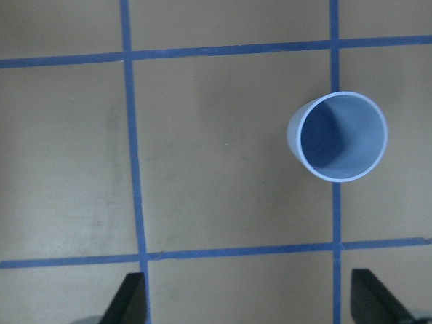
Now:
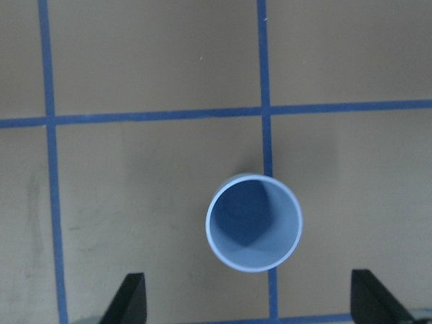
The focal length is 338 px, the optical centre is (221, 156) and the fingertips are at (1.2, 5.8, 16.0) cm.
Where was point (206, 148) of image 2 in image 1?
[276, 81]
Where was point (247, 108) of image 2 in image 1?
[316, 41]
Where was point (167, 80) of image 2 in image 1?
[239, 15]
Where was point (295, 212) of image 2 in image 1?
[380, 127]
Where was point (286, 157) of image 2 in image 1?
[353, 89]
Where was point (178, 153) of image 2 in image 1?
[249, 86]
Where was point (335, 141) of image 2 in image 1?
[402, 73]
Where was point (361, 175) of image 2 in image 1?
[427, 105]
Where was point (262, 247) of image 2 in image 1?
[339, 166]
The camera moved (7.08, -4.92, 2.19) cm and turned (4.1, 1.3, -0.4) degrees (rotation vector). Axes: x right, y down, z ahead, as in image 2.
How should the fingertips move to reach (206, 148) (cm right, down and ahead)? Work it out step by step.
Same point in image 1: (276, 81)
Lens distortion: small
Corrected for the turn = (276, 81) rotated by (-4.1, -1.3, 0.4) degrees = (268, 107)
Parallax in x = 268 - 206 = 62 px
Pixels from centre = 268 - 221 = 47 px
Depth = (focal length * move right - pixels from centre * move ahead) / parallax = (338 * 7.08 - 47 * 2.19) / 62 = (2393.04 - 102.93) / 62 = 2290.11 / 62 = 36.9 cm
Right of the camera = (x - centre x) * depth / focal length = (206 - 221) * 36.9 / 338 = -1.6 cm
Down from the camera = (y - centre y) * depth / focal length = (148 - 156) * 36.9 / 338 = -0.9 cm
Offset = (right, down, depth) - fingertips = (-1.6, -0.9, 36.9) - (1.2, 5.8, 16.0) = (-2.8, -6.7, 20.9) cm
Between the fingers? no
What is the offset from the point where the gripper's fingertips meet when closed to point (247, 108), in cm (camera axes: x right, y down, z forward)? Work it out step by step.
Same point in image 1: (316, 41)
Lens distortion: small
Corrected for the turn = (316, 41) rotated by (-4.1, -1.3, 0.4) degrees = (307, 69)
Parallax in x = 307 - 247 = 60 px
Pixels from centre = 307 - 221 = 86 px
Depth = (focal length * move right - pixels from centre * move ahead) / parallax = (338 * 7.08 - 86 * 2.19) / 60 = (2393.04 - 188.34) / 60 = 2204.7 / 60 = 36.7 cm
Right of the camera = (x - centre x) * depth / focal length = (247 - 221) * 36.7 / 338 = 2.8 cm
Down from the camera = (y - centre y) * depth / focal length = (108 - 156) * 36.7 / 338 = -5.2 cm
Offset = (right, down, depth) - fingertips = (2.8, -5.2, 36.7) - (1.2, 5.8, 16.0) = (1.6, -11.0, 20.7) cm
Between the fingers? no
